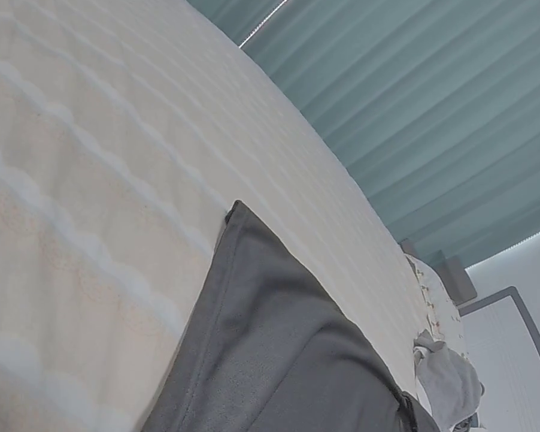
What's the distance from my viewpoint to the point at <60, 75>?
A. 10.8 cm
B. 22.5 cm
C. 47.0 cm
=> B
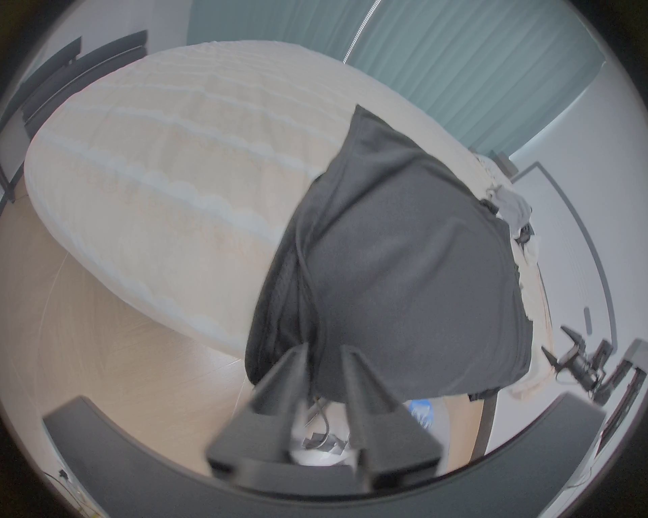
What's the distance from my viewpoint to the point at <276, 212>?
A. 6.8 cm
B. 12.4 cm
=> B
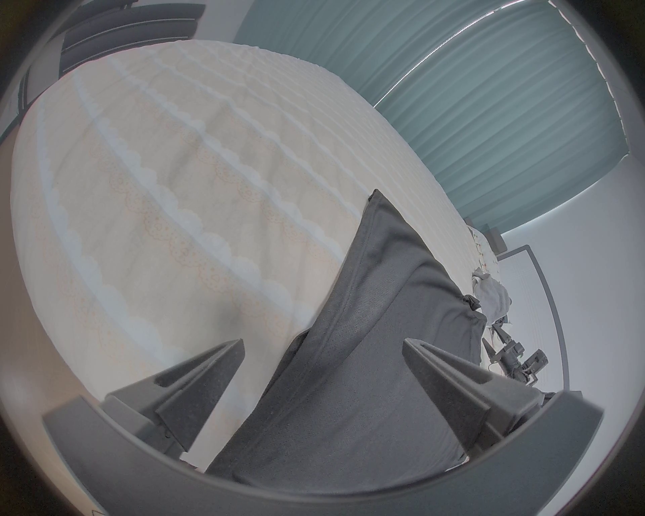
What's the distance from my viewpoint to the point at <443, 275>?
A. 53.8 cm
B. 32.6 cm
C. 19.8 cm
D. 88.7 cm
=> B
